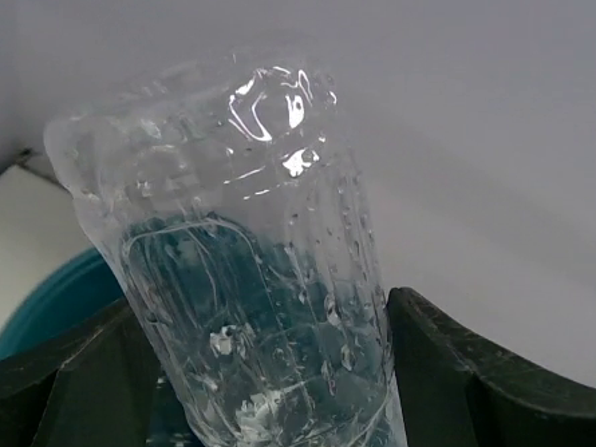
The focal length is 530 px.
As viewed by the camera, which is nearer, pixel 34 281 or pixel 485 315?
pixel 34 281

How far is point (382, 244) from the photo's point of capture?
1.984 ft

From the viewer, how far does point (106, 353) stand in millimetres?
100

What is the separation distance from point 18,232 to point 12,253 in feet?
0.100

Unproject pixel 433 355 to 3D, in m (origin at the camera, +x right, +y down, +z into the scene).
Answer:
(0.026, 0.025, 0.099)

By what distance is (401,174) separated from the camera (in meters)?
0.530

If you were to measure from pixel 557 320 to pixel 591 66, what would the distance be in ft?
1.058

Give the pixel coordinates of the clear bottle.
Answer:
(255,339)

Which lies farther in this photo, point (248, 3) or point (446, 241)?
point (446, 241)

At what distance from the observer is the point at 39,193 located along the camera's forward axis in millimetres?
649

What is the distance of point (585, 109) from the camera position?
16.95 inches

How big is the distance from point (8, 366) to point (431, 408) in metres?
0.078

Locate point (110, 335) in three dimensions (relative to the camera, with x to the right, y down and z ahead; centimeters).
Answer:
(-3.8, 2.2, 10.4)

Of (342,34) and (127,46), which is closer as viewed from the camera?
(342,34)

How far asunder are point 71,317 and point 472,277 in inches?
17.33

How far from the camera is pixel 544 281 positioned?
57.5 centimetres

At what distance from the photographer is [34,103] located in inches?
23.99

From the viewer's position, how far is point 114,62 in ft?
1.751
